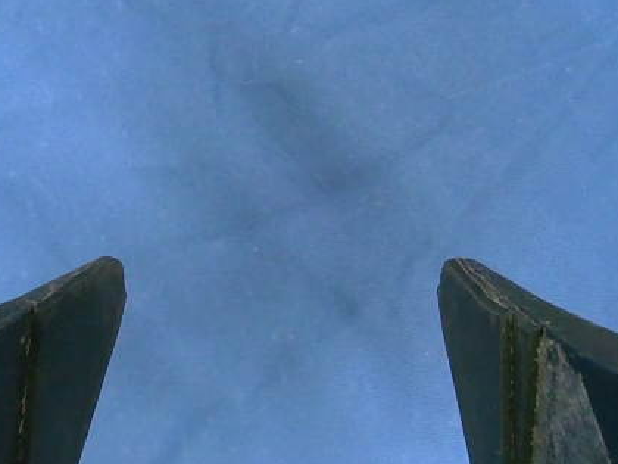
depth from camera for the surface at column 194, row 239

0.238 m

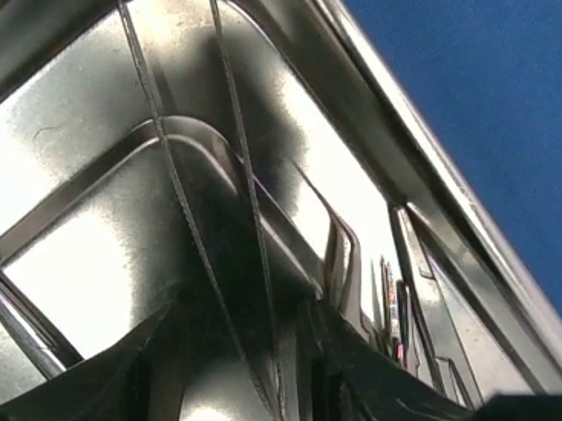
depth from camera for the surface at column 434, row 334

0.161 m

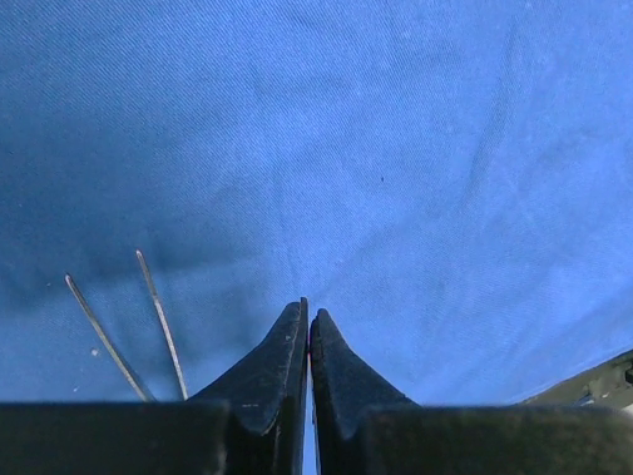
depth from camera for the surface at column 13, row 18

0.104 m

